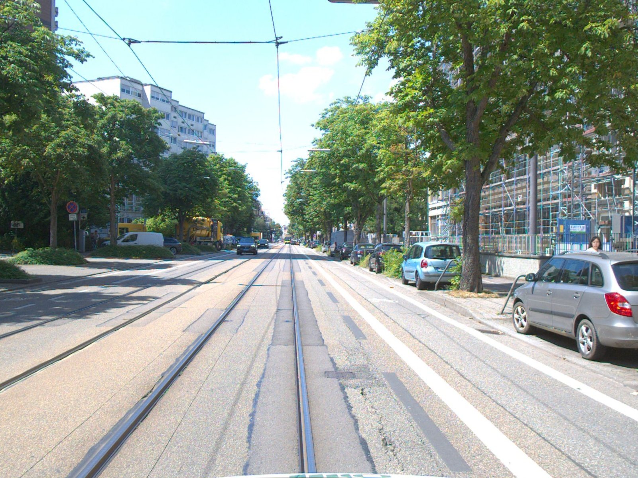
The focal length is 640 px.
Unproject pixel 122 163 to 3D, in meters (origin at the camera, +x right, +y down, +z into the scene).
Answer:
(-13.65, -4.98, 44.35)

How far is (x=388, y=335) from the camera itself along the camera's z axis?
10.7m

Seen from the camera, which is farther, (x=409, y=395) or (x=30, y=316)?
(x=30, y=316)

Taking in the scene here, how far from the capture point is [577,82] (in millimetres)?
16894

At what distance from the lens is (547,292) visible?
11.0 m

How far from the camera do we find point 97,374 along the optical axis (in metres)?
7.07

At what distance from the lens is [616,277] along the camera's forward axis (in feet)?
30.2

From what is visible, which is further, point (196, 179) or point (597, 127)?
point (196, 179)

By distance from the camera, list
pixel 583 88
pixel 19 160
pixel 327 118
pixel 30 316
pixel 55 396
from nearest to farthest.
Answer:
pixel 55 396, pixel 30 316, pixel 583 88, pixel 19 160, pixel 327 118

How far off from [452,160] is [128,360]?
1291cm

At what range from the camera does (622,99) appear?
15.3m

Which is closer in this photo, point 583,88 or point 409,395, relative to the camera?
point 409,395

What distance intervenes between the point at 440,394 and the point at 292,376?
5.53 ft

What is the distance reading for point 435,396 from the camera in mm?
6517

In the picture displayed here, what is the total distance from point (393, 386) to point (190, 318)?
6.18 m

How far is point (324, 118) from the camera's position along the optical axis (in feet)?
163

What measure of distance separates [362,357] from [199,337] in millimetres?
2865

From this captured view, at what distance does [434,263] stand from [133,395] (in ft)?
54.2

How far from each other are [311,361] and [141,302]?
8.21 metres

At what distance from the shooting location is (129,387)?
258 inches

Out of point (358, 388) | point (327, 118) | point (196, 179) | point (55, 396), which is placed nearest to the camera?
point (55, 396)

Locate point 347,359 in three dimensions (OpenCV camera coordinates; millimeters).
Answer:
(380, 1512, 8469)

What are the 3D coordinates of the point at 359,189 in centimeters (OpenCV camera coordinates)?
(241, -281, 3823)
